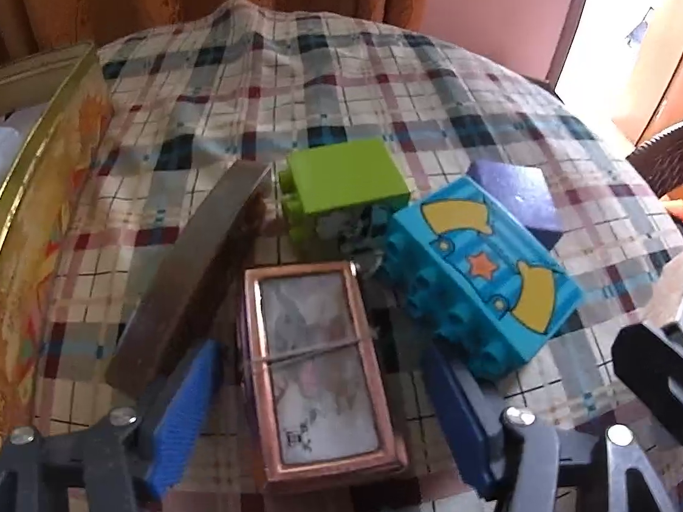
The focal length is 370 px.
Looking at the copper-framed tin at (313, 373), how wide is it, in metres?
Around 0.038 metres, I'd say.
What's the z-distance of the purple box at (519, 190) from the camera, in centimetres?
Its depth is about 14.3 centimetres.
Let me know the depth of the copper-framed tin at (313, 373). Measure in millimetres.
Around 104 millimetres.
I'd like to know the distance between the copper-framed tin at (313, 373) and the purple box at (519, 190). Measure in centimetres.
Just about 11.4 centimetres.
